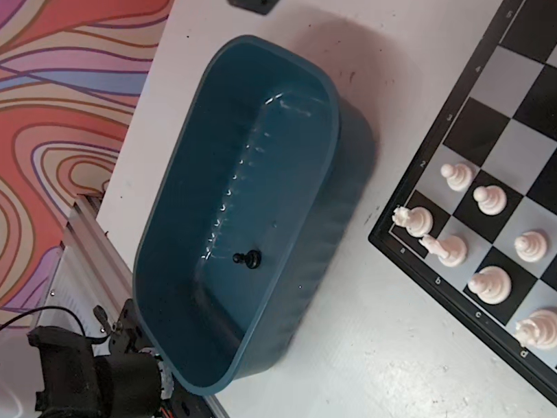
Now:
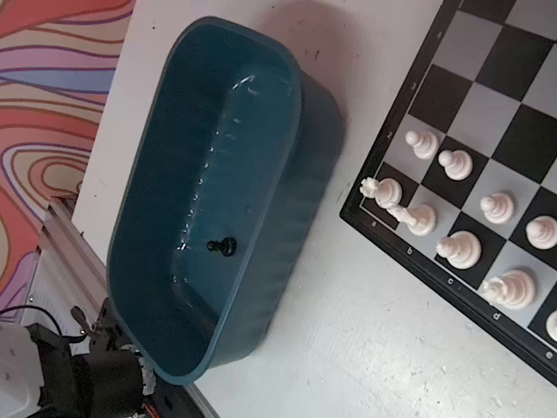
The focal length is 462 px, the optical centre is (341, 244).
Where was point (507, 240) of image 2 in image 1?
[538, 279]
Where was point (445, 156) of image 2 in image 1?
[479, 190]
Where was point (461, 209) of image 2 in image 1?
[493, 244]
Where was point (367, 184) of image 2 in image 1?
[399, 213]
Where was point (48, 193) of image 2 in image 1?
[74, 190]
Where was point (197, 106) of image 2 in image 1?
[230, 119]
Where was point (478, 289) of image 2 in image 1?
[506, 326]
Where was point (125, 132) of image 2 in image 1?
[154, 137]
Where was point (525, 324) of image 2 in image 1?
[553, 365]
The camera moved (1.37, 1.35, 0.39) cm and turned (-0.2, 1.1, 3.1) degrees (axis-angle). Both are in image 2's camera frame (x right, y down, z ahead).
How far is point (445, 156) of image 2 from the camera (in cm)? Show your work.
In image 1: (479, 190)
Lens distortion: small
With the camera's turn undone = (479, 190) rotated by (0.2, -1.1, -3.1) degrees = (466, 182)
Parallax in y = 182 - 156 = 26 px
Pixels from centre = 182 - 244 = -62 px
Depth = (focal length * move down - pixels from centre * move ahead) / parallax = (462 * 1.35 - (-62) * 0.39) / 26 = (623.7 - (-24.18)) / 26 = 647.88 / 26 = 24.9 cm
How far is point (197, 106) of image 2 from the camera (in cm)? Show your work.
In image 1: (230, 119)
Lens distortion: small, but non-square pixels can throw off triangulation
Estimated depth ~ 40.5 cm
